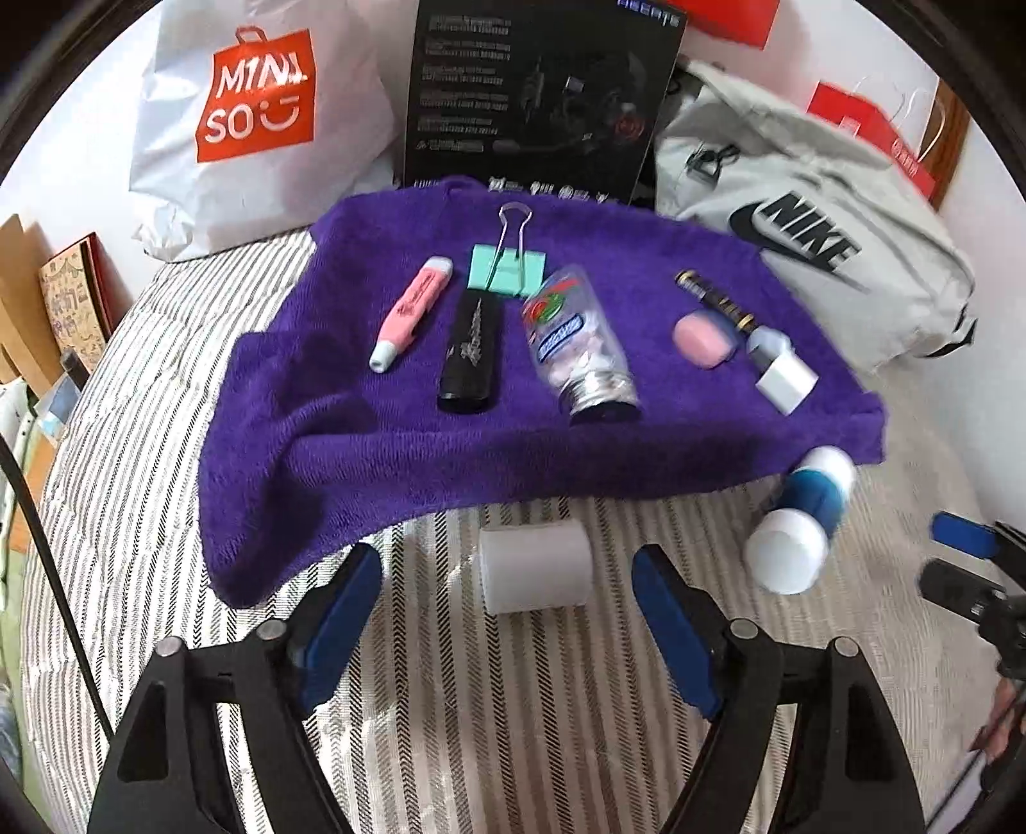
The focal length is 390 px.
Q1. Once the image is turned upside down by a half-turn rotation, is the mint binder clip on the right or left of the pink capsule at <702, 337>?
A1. Right.

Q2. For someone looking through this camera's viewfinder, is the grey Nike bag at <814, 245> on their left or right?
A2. Right.

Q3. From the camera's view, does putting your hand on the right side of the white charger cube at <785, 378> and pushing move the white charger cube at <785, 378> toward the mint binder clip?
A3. Yes.

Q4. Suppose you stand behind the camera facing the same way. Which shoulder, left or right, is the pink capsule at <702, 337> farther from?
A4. Left.

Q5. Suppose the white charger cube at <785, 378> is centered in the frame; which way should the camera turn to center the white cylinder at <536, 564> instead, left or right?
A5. Left.

